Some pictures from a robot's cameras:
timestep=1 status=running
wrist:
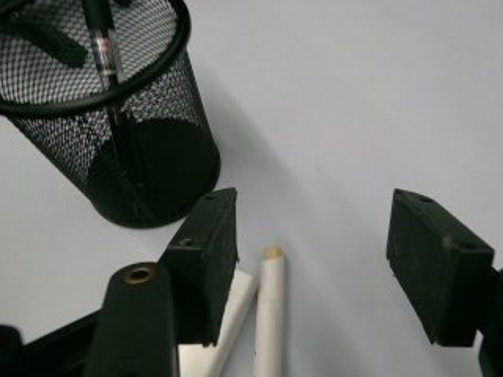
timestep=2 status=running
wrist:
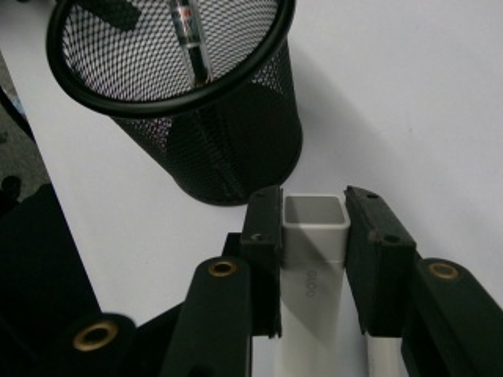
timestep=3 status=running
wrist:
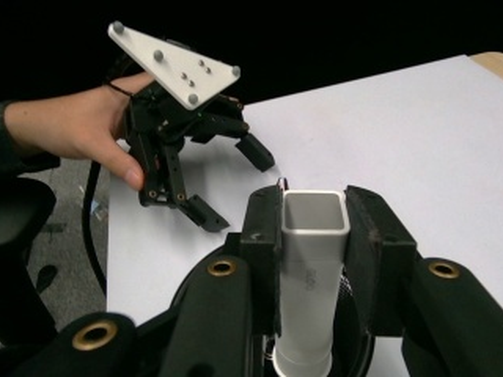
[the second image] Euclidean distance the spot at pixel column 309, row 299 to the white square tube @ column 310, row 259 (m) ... 0.015
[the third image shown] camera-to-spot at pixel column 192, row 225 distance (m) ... 0.316
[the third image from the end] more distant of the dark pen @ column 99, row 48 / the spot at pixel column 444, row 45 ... spot at pixel column 444, row 45
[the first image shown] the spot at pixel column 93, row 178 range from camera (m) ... 0.165
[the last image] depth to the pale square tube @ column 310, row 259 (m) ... 0.095
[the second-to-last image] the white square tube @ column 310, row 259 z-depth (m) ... 0.097
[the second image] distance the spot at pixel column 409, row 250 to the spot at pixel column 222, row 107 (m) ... 0.078
